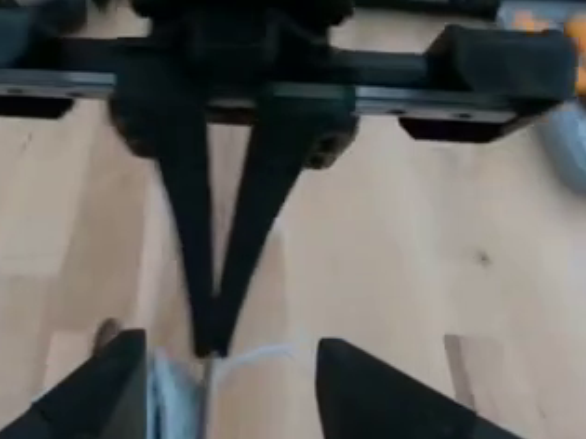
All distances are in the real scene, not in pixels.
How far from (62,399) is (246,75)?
0.366 ft

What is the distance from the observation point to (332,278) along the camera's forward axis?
0.37 metres

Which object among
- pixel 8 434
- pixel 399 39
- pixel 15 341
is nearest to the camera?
pixel 8 434

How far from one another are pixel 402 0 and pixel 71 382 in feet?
1.80

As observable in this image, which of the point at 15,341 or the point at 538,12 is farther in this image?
the point at 538,12

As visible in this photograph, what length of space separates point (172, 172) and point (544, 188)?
0.36 metres

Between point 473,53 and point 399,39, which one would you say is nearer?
point 473,53

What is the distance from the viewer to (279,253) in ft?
1.24

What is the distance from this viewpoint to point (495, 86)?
0.591 ft

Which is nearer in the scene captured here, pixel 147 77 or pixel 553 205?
pixel 147 77

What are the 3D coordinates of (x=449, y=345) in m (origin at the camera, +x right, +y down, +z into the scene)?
(0.087, 0.072, 0.361)

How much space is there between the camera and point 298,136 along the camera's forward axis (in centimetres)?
16.6

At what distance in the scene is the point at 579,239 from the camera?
43.7 cm

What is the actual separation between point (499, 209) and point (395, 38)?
7.54 inches

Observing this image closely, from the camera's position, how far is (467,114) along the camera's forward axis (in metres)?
0.20

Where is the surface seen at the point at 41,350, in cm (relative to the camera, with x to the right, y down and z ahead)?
(-13.5, 7.1, 30.3)

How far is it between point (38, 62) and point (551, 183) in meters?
0.39

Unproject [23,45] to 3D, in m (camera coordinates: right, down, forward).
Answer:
(-0.076, -0.050, 0.163)

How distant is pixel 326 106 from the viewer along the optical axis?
168 millimetres

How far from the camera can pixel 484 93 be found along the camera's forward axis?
18.0cm

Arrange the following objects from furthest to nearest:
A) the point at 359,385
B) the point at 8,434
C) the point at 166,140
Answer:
the point at 166,140 → the point at 359,385 → the point at 8,434

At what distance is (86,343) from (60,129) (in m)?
0.17

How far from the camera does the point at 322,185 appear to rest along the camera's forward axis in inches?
16.67
